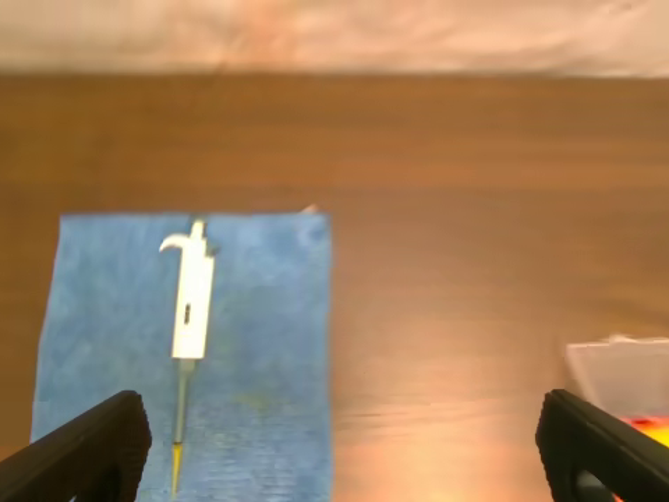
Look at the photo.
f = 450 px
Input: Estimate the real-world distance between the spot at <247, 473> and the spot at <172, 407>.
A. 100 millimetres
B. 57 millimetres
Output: A.
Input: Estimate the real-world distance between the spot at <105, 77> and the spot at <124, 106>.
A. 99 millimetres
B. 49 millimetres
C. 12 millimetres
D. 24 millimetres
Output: B.
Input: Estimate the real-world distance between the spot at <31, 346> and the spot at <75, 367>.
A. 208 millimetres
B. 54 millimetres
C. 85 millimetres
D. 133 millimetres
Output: B.
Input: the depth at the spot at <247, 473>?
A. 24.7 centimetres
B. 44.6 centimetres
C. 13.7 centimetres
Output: B.
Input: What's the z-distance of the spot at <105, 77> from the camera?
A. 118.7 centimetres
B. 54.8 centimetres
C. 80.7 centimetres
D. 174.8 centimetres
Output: B.
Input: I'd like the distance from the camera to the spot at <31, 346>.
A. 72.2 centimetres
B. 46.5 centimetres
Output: B.
